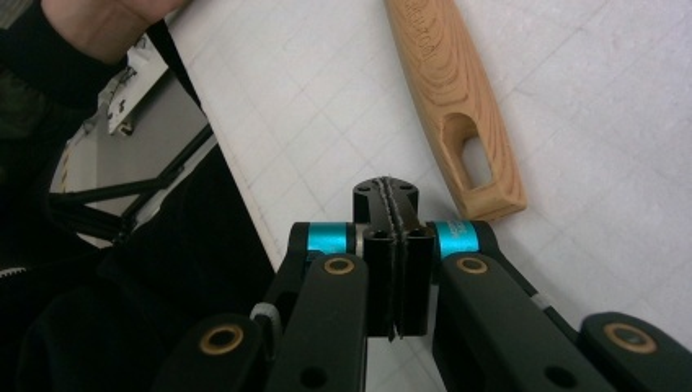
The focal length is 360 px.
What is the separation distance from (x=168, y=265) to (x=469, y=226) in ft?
0.903

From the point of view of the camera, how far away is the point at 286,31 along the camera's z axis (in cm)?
19.3

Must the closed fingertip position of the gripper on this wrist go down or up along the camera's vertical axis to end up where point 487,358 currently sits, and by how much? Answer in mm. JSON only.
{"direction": "down", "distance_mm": 17}

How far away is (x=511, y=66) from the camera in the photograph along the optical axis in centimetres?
11.0

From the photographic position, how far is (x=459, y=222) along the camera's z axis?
3.16 inches

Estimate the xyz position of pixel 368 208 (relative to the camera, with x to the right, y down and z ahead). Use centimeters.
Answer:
(0.6, 0.3, 9.1)

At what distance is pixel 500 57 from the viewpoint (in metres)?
0.113

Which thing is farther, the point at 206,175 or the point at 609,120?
the point at 206,175

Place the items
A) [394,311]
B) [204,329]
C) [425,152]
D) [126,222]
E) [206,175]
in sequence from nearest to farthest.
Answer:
[204,329]
[394,311]
[425,152]
[206,175]
[126,222]

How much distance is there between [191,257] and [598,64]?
28.1 cm

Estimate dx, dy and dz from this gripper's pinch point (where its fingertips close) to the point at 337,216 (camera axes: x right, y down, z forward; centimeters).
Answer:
(-1.2, 0.1, 1.2)

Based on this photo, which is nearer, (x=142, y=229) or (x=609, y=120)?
(x=609, y=120)

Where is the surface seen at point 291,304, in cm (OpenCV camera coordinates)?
(-1.1, 2.2, 7.3)

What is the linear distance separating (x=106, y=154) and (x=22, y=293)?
1997 mm

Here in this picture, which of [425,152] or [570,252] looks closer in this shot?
[570,252]

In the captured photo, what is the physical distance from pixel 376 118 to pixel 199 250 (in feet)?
0.684

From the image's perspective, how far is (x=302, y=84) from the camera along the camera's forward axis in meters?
0.166

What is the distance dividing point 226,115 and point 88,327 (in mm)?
190

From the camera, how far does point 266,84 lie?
0.599 ft

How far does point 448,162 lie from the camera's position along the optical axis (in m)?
0.104

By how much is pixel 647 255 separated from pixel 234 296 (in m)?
0.241

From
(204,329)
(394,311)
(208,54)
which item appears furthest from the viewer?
(208,54)

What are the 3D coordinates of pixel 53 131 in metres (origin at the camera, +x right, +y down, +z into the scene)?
(-0.257, -0.056, 0.309)

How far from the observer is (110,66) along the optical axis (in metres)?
0.302

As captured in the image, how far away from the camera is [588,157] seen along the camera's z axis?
88 millimetres

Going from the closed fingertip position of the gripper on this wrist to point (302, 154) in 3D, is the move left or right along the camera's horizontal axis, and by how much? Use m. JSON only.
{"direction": "left", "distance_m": 0.027}

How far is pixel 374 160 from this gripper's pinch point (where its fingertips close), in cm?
2.3
